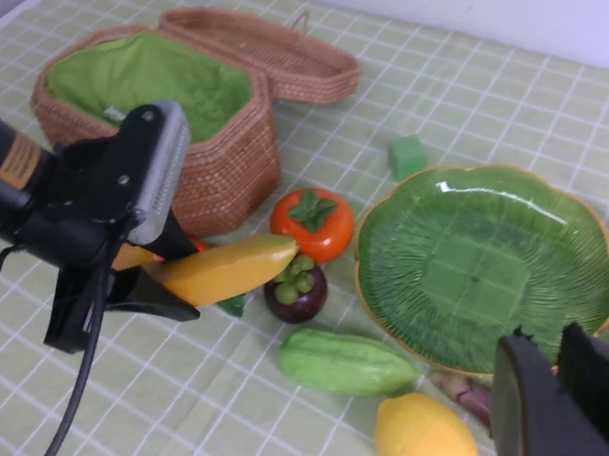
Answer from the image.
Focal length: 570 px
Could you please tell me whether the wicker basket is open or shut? It is open.
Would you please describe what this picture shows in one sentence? A black and silver gripper is at a long yellow-orange item on a checkered surface, surrounded by other produce-like items, a wicker basket with a green lining and a green plate.
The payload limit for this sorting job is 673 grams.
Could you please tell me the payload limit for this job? The payload limit is 673 grams.
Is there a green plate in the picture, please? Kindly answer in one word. Yes
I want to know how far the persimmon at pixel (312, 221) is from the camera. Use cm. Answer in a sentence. It's roughly 57.3 centimeters from the lens.
